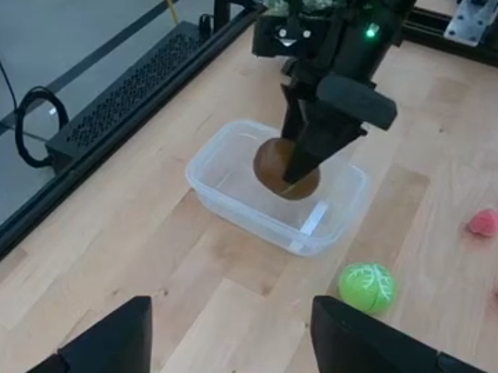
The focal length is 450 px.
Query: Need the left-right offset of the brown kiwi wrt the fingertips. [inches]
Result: 2.5 to the right
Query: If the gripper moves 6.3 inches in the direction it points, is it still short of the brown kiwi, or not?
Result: Yes
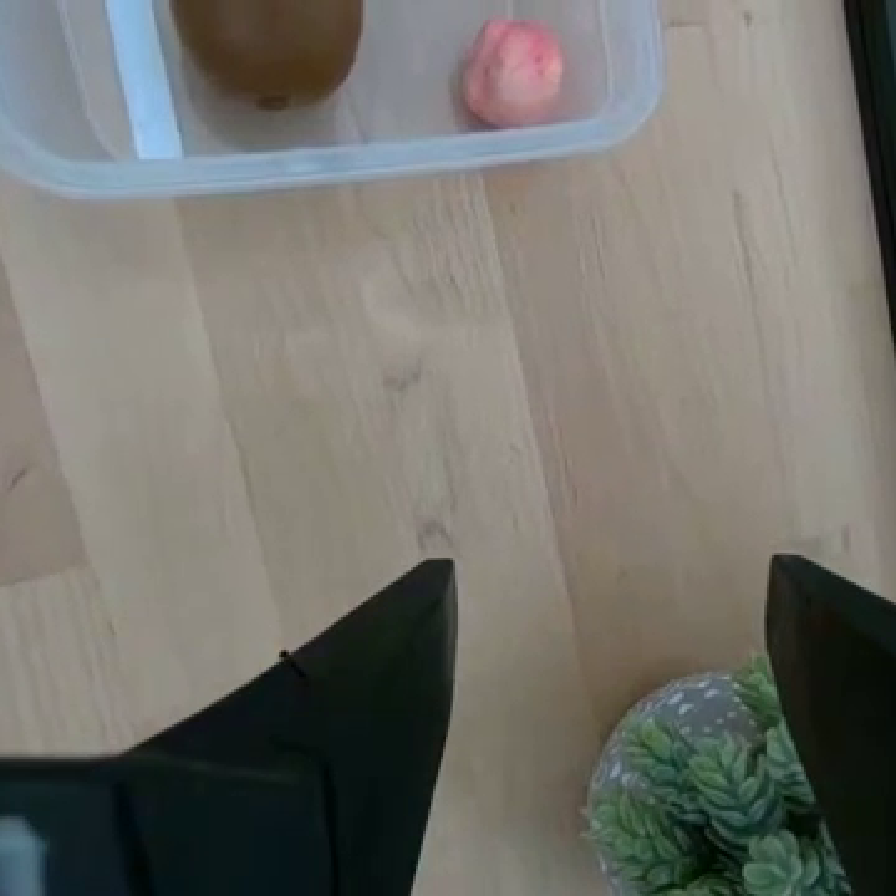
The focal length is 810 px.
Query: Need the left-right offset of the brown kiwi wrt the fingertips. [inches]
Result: 3.0 to the left
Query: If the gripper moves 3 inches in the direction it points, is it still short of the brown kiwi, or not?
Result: Yes
